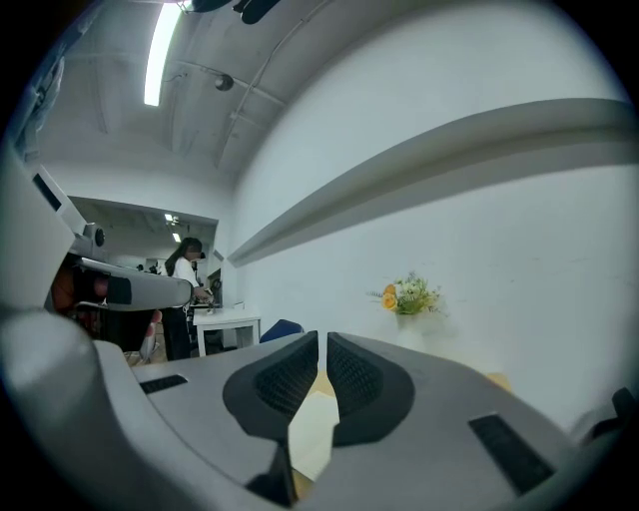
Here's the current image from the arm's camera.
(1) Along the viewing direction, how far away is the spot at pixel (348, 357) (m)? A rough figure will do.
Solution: 0.08
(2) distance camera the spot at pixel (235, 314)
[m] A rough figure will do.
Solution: 1.31
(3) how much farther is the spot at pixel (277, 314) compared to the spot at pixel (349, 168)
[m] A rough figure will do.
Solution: 0.58
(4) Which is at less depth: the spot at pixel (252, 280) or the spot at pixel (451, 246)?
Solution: spot at pixel (451, 246)
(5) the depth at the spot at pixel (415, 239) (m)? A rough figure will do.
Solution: 0.48
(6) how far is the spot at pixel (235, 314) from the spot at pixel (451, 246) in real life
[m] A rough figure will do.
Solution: 1.68
